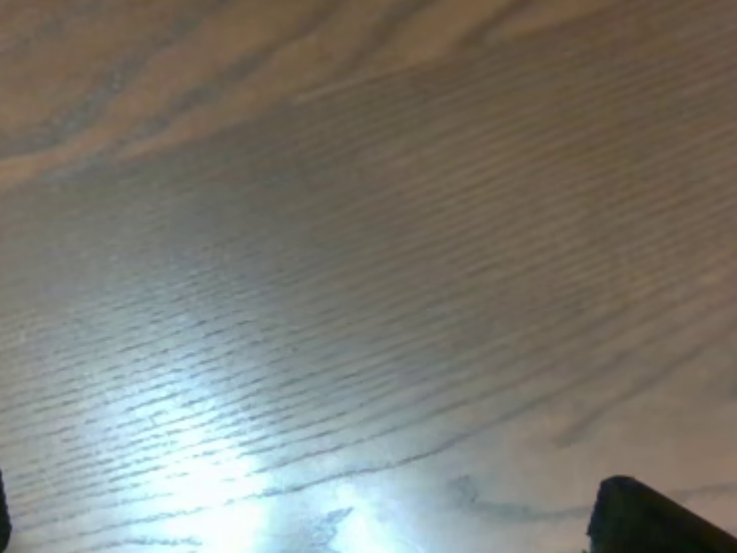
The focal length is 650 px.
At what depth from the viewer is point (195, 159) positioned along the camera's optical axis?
25.2 centimetres

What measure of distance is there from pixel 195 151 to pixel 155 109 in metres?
0.022

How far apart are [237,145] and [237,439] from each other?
0.129 metres

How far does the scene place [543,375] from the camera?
0.962 feet

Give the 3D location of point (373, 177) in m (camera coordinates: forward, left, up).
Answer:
(0.262, -0.001, 0.040)

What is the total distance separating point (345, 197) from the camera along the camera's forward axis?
0.263 meters

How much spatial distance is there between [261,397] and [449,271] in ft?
0.320

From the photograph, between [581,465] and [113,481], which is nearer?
[113,481]

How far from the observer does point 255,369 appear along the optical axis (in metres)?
0.278

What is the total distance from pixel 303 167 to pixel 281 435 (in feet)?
0.390

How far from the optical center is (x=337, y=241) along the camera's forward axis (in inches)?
10.53

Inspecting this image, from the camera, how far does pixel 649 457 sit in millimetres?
310

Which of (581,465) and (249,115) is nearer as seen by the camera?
(249,115)

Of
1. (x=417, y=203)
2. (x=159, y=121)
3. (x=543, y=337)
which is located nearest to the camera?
(x=159, y=121)

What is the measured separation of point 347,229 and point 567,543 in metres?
0.185

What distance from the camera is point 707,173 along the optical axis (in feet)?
0.909

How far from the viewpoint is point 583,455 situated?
1.004ft

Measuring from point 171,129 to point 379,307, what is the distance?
11.2 centimetres

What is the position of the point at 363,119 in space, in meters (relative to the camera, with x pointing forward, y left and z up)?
(0.256, 0.003, 0.061)

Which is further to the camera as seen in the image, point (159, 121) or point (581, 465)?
point (581, 465)

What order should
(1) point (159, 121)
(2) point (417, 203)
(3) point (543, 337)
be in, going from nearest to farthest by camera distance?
(1) point (159, 121)
(2) point (417, 203)
(3) point (543, 337)

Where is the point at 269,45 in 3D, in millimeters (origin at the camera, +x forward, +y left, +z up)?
(244, 38, 88)

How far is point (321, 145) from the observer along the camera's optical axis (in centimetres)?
25.6
